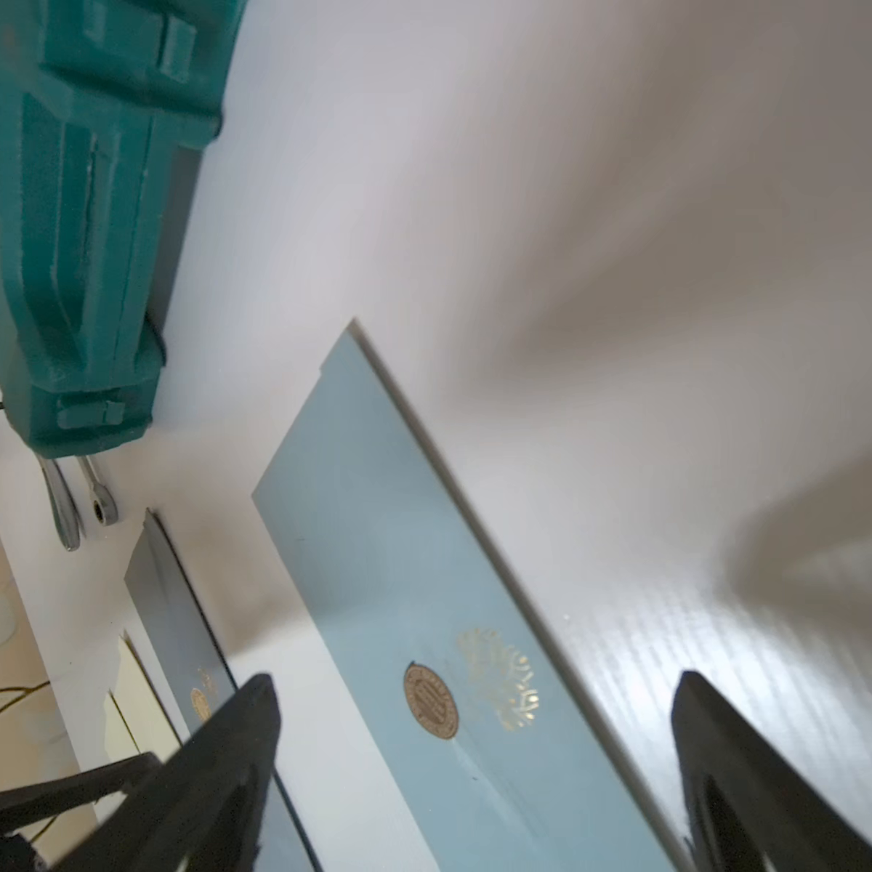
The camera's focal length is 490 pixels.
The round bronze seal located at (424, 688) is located nine centimetres from the end effector's fingertips.
